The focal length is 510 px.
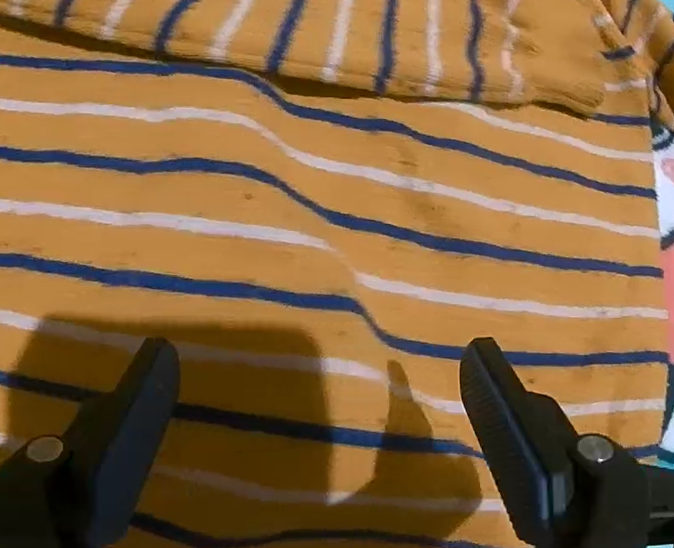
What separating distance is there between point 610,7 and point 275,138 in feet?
0.71

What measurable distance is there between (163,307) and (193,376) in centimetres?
2.3

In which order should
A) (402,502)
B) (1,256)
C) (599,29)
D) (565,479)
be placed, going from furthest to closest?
(599,29), (402,502), (1,256), (565,479)

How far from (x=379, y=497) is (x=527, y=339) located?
3.20 inches

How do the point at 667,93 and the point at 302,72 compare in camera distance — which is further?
the point at 667,93

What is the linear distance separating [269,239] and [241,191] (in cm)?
1.8

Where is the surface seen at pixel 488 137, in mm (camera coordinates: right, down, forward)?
(63, -56, 202)

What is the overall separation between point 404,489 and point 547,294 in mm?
93

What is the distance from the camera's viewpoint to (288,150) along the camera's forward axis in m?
0.18

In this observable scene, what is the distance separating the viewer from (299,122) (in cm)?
18.3

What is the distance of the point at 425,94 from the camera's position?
195 millimetres

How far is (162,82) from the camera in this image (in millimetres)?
167

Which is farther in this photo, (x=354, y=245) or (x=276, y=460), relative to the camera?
(x=354, y=245)

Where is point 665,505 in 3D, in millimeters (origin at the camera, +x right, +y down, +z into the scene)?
(54, 41, 67)

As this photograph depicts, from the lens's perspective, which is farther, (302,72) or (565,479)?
(302,72)

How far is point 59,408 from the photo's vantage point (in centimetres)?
13.7

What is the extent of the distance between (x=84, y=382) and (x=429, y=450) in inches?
4.47

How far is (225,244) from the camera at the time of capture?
15.9 centimetres

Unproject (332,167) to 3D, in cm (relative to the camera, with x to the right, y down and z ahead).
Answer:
(-0.2, -3.8, 18.3)

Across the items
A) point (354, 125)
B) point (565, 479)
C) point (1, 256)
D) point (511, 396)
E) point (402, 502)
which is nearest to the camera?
point (565, 479)

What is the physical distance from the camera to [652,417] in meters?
0.19

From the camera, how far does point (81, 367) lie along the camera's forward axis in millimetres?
142

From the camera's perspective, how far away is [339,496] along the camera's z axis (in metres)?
0.15
